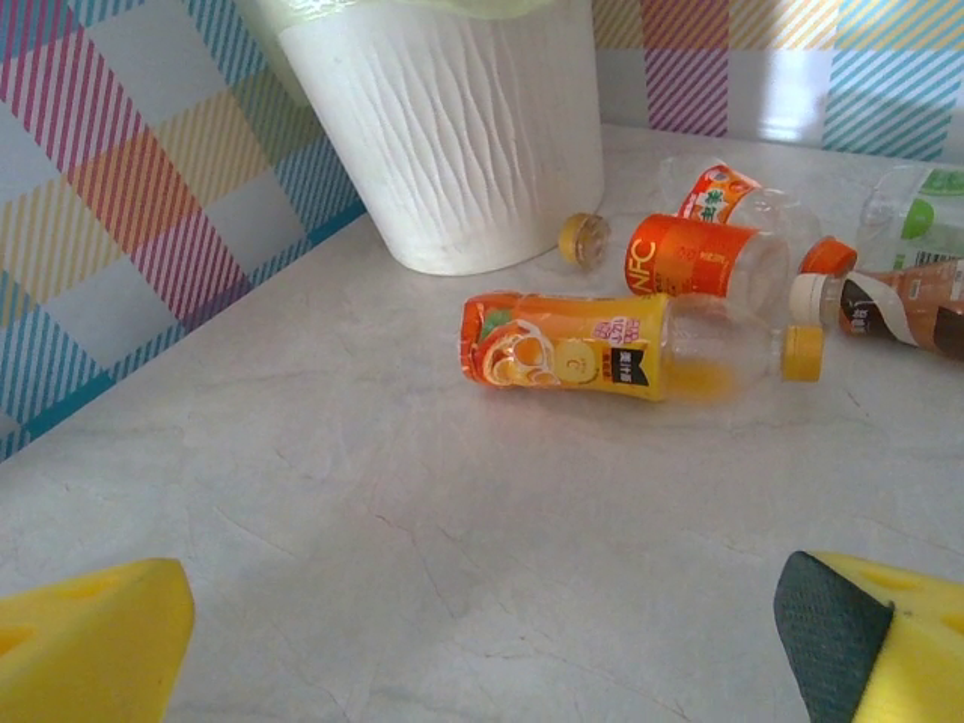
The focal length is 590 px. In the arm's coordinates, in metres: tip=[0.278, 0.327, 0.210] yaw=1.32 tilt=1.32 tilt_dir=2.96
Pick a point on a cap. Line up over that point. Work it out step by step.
Cap: at (805, 339)
Spot straight below the gripper: below the image
Error right in the image ≈ 0.135 m
Error up in the image ≈ 0.193 m
Image right, in the arm's axes = (cos(yaw), sin(yaw)) = (cos(1.32), sin(1.32)) = (0.248, 0.969)
Image up, in the arm's axes = (-sin(yaw), cos(yaw)) = (-0.969, 0.248)
Move = error right × image right + error up × image up = 0.135 × (0.248, 0.969) + 0.193 × (-0.969, 0.248) = (-0.154, 0.179) m
New position = tip + move = (0.278, 0.327) + (-0.154, 0.179) = (0.124, 0.506) m
Length of the move = √((-0.154)² + 0.179²) = 0.236 m
Already lined up (within 0.02 m)? 0.236 ≥ 0.02, so no
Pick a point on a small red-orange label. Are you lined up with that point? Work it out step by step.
Small red-orange label: at (678, 255)
Spot straight below the gripper: below the image
Error right in the image ≈ 0.093 m
Error up in the image ≈ 0.279 m
Image right, in the arm's axes = (cos(yaw), sin(yaw)) = (cos(1.32), sin(1.32)) = (0.248, 0.969)
Image up, in the arm's axes = (-sin(yaw), cos(yaw)) = (-0.969, 0.248)
Move = error right × image right + error up × image up = 0.093 × (0.248, 0.969) + 0.279 × (-0.969, 0.248) = (-0.247, 0.159) m
New position = tip + move = (0.278, 0.327) + (-0.247, 0.159) = (0.031, 0.486) m
Length of the move = √((-0.247)² + 0.159²) = 0.294 m
Lined up (within 0.02 m)? 0.294 ≥ 0.02, so no
